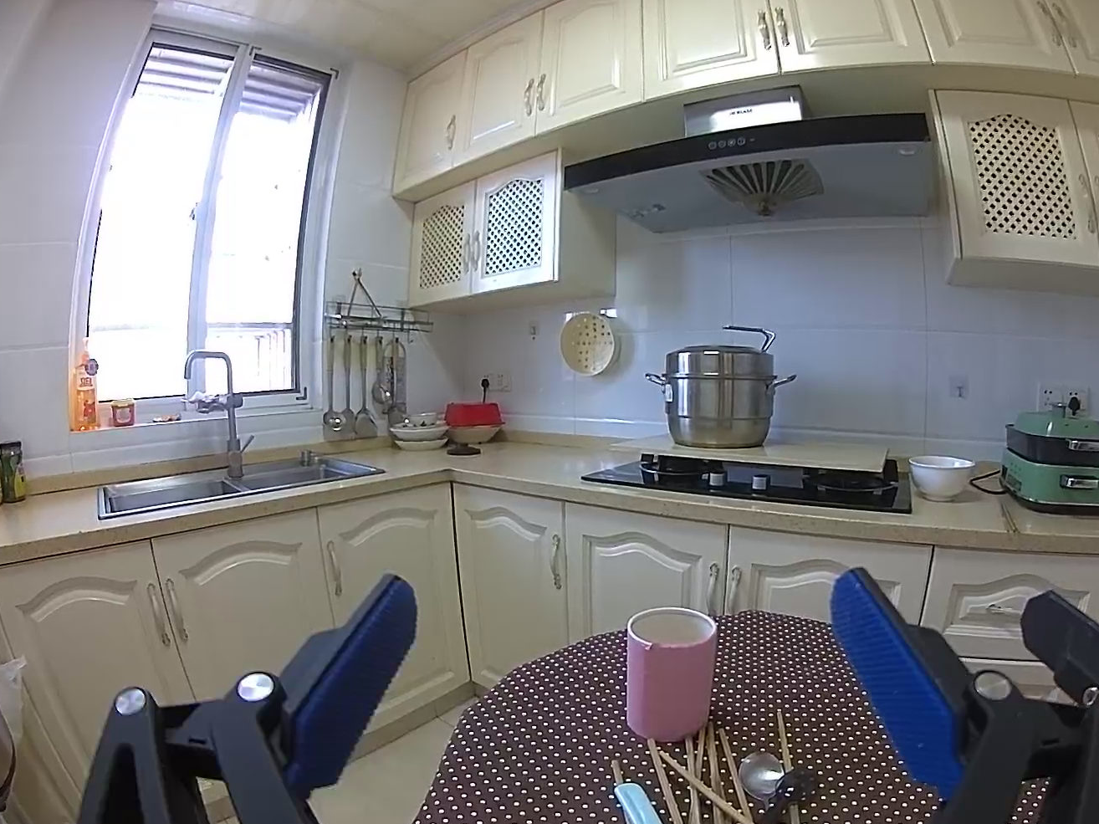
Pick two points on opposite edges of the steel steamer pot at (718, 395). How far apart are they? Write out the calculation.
Physical size: about 26.6 cm
Edges: (666, 422), (774, 372)
Apparent size = sqrt((774 - 666)^2 + (422 - 372)^2) = 119 px
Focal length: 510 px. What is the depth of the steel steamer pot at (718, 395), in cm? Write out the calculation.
Distance = focal length * physical size / apparent size = 510 * 26.6 / 119 = 114.0 cm
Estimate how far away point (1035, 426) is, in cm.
74.7
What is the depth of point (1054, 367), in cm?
91.4
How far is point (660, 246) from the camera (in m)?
1.441
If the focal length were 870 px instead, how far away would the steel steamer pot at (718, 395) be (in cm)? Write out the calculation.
Distance = focal length * physical size / apparent size = 870 * 26.6 / 119 = 194.5 cm
